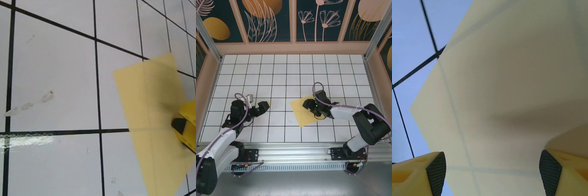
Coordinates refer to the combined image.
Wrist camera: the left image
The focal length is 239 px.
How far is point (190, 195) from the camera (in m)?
0.368
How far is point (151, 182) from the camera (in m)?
0.292
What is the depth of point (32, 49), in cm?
19.9
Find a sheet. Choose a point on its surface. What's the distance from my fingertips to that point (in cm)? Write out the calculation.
Where the fingertips would meet: pixel (106, 159), depth ≈ 9.4 cm
Sheet: pixel (152, 113), depth ≈ 32.8 cm
Forward = object depth − fingertip depth = 32.8 − 9.4 = 23.4 cm
Right of the fingertips ≈ 6.7 cm
Down from the fingertips ≈ 2.2 cm
Total distance = √(forward² + right² + down²) = √(23.4² + 6.7² + 2.2²) = 24.4 cm
